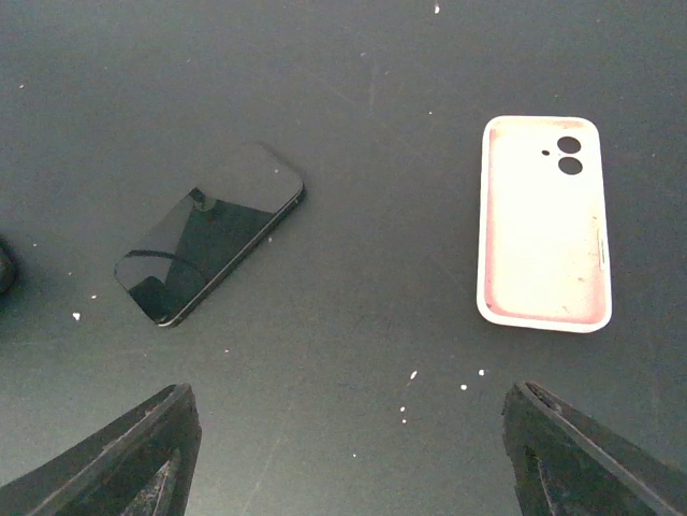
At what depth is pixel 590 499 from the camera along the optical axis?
0.06 m

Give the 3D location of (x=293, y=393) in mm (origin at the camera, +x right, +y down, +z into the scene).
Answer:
(-29, 84, 263)

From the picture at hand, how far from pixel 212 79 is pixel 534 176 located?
0.28 m

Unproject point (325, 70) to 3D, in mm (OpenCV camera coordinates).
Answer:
(-11, -160, 355)

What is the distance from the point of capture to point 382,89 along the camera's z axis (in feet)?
1.11

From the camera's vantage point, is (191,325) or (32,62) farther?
(32,62)

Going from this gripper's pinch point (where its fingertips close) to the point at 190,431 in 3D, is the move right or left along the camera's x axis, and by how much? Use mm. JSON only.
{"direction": "left", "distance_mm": 35}

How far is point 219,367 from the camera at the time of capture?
276 millimetres

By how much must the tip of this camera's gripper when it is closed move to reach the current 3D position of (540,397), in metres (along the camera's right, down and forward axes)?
(0.036, -0.007, -0.015)

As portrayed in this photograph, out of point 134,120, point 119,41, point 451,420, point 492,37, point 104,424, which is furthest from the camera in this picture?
point 119,41

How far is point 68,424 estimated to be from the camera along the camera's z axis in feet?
0.91

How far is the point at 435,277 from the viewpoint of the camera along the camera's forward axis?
27.6cm

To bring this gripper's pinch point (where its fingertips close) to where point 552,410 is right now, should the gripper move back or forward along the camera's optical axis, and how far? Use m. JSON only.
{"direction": "back", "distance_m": 0.020}

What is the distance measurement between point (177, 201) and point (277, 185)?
8.4 centimetres

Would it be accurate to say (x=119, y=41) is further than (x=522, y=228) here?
Yes

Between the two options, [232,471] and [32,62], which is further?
[32,62]

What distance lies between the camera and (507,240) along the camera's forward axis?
0.28 m

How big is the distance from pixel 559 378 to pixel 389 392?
10.0cm

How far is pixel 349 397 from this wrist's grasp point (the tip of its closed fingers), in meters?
0.17

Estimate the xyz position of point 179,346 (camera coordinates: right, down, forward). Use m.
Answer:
(-0.109, 0.059, 0.285)

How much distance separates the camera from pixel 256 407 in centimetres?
26.3

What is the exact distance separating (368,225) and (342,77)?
0.14 m

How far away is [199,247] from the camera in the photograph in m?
0.30

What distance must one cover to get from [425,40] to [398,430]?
1.003 ft

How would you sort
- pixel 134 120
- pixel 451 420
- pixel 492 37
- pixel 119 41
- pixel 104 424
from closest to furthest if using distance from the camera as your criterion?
pixel 451 420 → pixel 104 424 → pixel 492 37 → pixel 134 120 → pixel 119 41

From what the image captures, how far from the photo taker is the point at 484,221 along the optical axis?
27.9 cm

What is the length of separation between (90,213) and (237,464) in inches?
9.05
